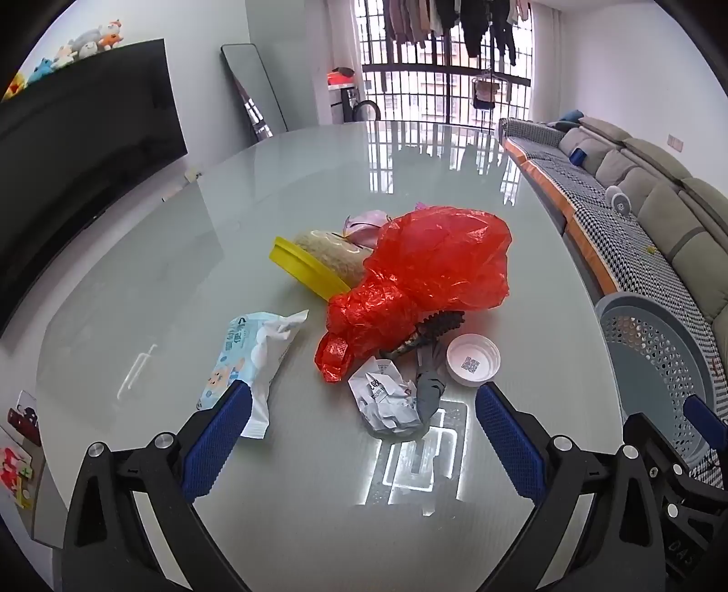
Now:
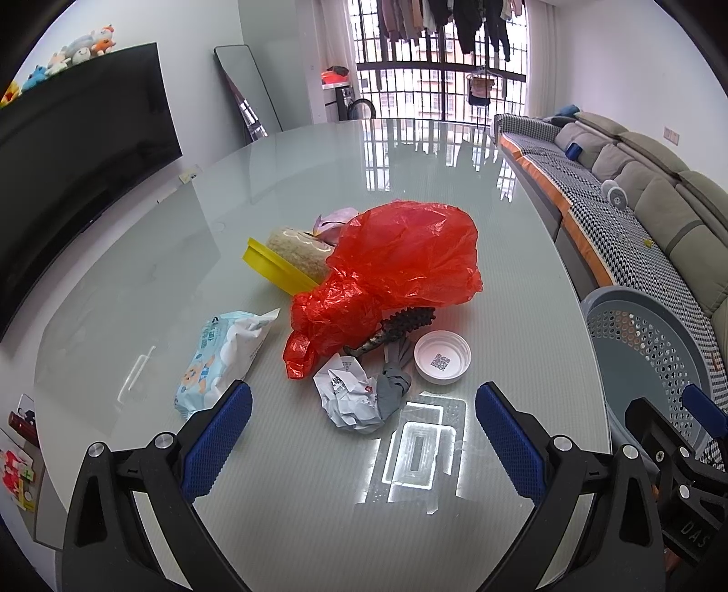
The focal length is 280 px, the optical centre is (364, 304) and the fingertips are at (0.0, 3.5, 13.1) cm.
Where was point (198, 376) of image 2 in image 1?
[226, 380]
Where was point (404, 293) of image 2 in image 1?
[447, 298]
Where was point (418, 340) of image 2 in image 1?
[450, 343]
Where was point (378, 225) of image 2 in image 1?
[420, 229]
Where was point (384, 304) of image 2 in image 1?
[420, 307]
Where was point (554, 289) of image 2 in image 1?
[571, 295]
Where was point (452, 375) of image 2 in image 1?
[482, 378]
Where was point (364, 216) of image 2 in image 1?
[404, 220]
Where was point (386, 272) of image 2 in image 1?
[428, 276]
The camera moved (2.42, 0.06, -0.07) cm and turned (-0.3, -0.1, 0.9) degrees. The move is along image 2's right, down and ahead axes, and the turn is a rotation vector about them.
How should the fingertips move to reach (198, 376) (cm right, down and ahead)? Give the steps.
Same point in image 1: (226, 380)
Lens distortion: too large to triangulate
Estimated depth ≈ 15.7 cm
Right of the camera ≈ -10.9 cm
Down from the camera ≈ 4.8 cm
From the fingertips = (right, down, depth) - fingertips = (-10.9, 4.8, 15.7) - (0.0, 3.5, 13.1) = (-10.9, 1.3, 2.6) cm
Would the fingertips close on that exact spot? no
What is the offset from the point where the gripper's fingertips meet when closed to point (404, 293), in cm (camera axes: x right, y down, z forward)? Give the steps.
Same point in image 1: (447, 298)
Lens distortion: small
Corrected for the turn = (447, 298) rotated by (0.3, 0.1, -0.9) degrees = (447, 295)
Shift in x = 447 - 404 = 43 px
Pixels from centre = 447 - 364 = 83 px
Depth = (focal length × move right - pixels from centre × move ahead) / shift = (280 × 2.42 - 83 × (-0.07)) / 43 = (677.6 - (-5.81)) / 43 = 683.41 / 43 = 15.9 cm
Right of the camera = (x - centre x) × depth / focal length = (404 - 364) × 15.9 / 280 = 2.3 cm
Down from the camera = (y - centre y) × depth / focal length = (293 - 304) × 15.9 / 280 = -0.6 cm
From the fingertips = (right, down, depth) - fingertips = (2.3, -0.6, 15.9) - (0.0, 3.5, 13.1) = (2.3, -4.1, 2.8) cm
Would the fingertips close on that exact spot? no
